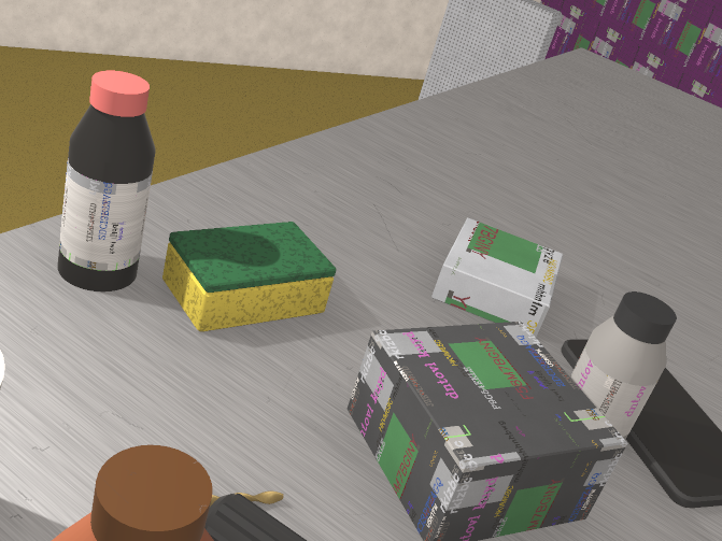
(1) Compute the depth of the bottle near (625, 358) in camera coordinates. (Unit: centimeters)
Solution: 48.6 centimeters or so.
(2) I want to know how far the box near (481, 430) is from the bottle near (625, 358). (Unit: centimeters)
Solution: Somewhere around 11.0 centimeters.
(3) Distance between the phone near (685, 447) and the surface at (185, 247) please
(Unit: centimeters)
Solution: Best guess: 31.5 centimeters.
(4) Please report the distance between the lens and the box near (481, 430). (Unit: centimeters)
Solution: Roughly 42.2 centimeters.
(5) distance from camera to the phone near (685, 447), in centimeters?
Solution: Around 53.3 centimeters.
(6) Between the surface at (519, 283) and the surface at (380, 413), which is further from where the shot was taken?
Solution: That would be the surface at (519, 283).
(7) Find the distance between the surface at (184, 266) and the surface at (588, 410). (Unit: centimeters)
Solution: Best guess: 23.8 centimeters.
(8) Measure the straight-line distance from the surface at (513, 432) to the surface at (453, 330). (Unit: centimeters)
Solution: Estimated: 7.8 centimeters.
